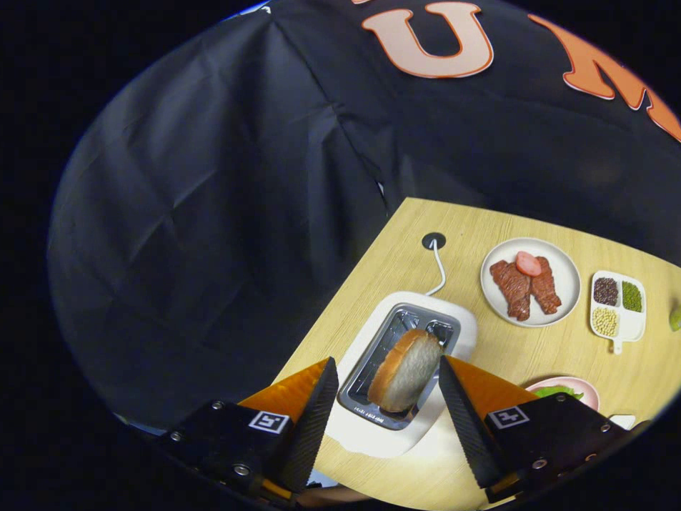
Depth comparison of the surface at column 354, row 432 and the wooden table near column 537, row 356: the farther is the wooden table near column 537, row 356.
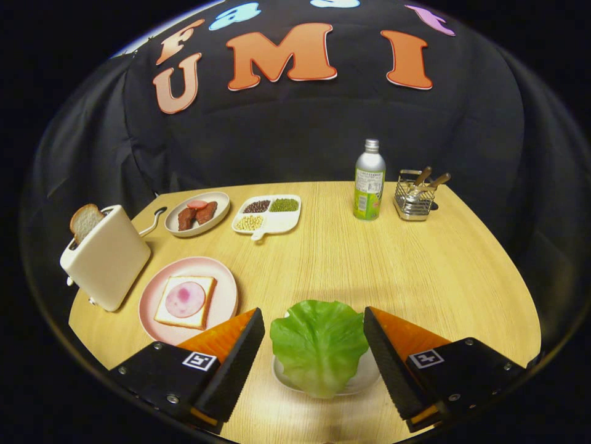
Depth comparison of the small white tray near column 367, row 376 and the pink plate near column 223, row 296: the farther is the pink plate.
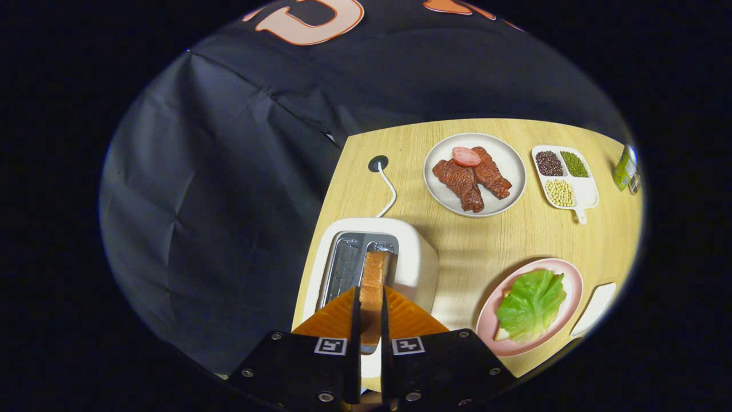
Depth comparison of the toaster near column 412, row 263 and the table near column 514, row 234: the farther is the table.
